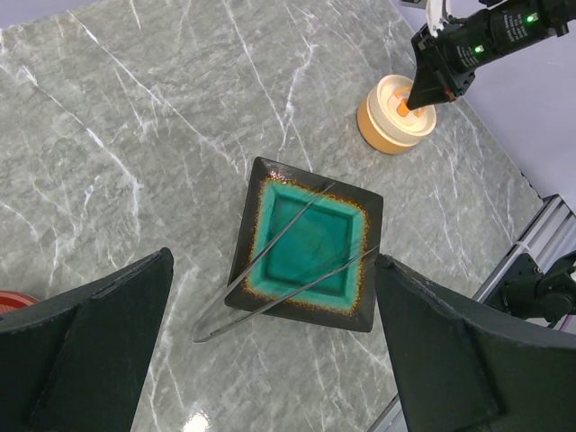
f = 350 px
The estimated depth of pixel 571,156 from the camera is 681 millimeters.
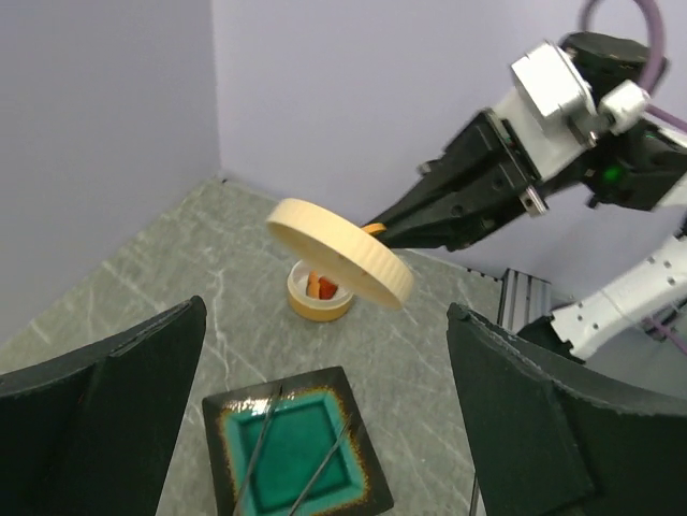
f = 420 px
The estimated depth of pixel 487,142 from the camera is 268 millimeters.
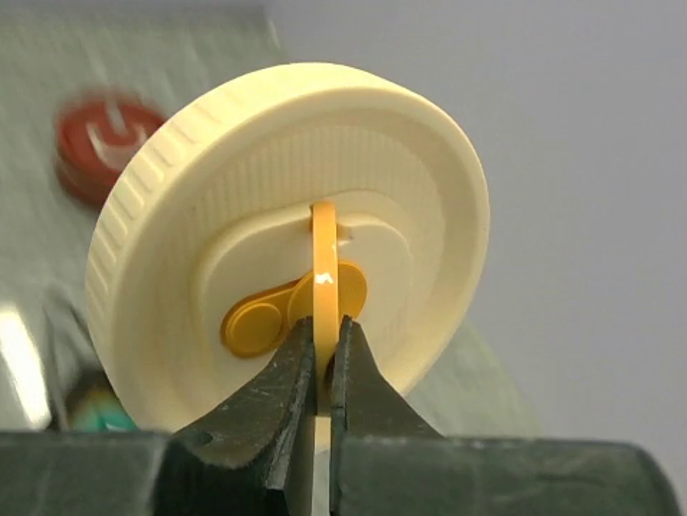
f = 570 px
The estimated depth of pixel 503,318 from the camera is 705 millimeters.
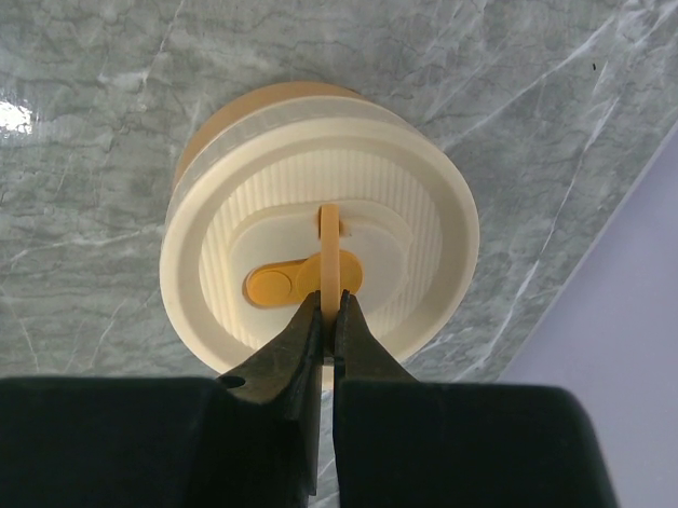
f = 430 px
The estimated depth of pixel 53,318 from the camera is 205 millimeters.
